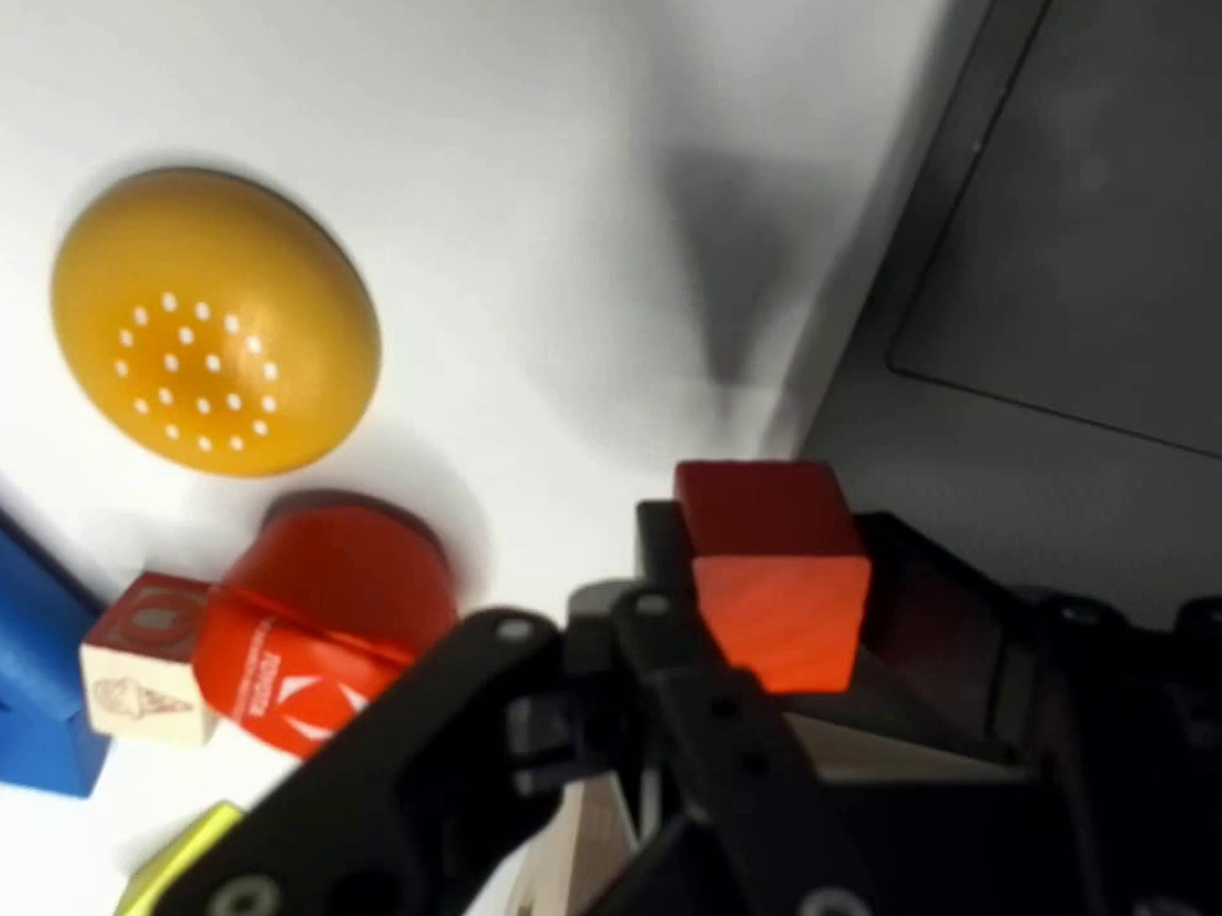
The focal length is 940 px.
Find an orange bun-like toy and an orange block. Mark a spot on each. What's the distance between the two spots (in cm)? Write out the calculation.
Orange bun-like toy: pixel (213, 321), depth ≈ 17.5 cm
Orange block: pixel (782, 622), depth ≈ 15.5 cm
Gap across the image ≈ 11.5 cm
Depth gap = 17.5 − 15.5 = 2.0 cm
Straight-line distance = √(gap across the image² + depth gap²) = √(11.5² + 2.0²) = 11.7 cm
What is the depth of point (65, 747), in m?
0.247
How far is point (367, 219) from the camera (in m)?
0.183
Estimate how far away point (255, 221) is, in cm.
17.4
